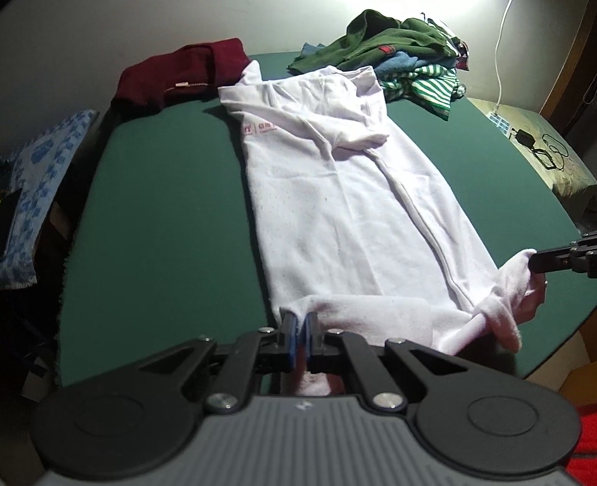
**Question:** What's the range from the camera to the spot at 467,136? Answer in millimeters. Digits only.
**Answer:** 432

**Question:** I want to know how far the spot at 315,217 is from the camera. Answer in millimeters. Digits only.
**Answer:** 291

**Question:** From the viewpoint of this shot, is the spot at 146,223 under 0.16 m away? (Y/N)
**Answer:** N.

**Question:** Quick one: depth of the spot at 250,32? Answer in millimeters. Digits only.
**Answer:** 542

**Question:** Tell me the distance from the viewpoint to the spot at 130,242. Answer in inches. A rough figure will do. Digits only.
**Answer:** 11

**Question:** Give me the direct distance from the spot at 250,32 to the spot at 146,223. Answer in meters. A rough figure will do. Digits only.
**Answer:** 0.55

